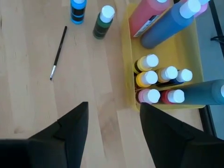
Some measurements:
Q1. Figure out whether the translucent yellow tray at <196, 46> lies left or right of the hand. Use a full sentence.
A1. With the gripper as reference, the translucent yellow tray at <196, 46> sits to the right.

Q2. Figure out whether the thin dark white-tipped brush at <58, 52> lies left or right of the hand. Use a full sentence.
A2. With the gripper as reference, the thin dark white-tipped brush at <58, 52> sits to the left.

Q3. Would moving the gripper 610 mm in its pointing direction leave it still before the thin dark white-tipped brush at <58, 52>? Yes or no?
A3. no

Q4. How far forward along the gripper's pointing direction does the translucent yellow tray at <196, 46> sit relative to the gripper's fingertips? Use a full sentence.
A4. Moving straight along its axis, the tool tip reaches the level of the translucent yellow tray at <196, 46> after 12.0 in.

